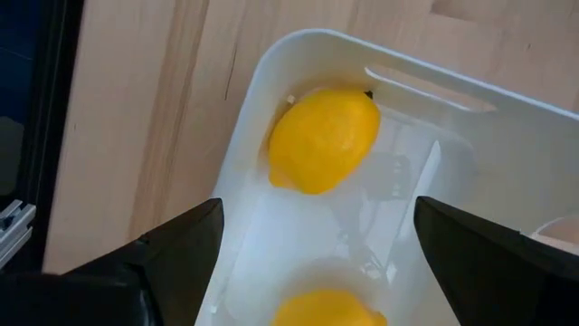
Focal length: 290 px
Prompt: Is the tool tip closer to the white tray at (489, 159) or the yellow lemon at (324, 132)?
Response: the yellow lemon

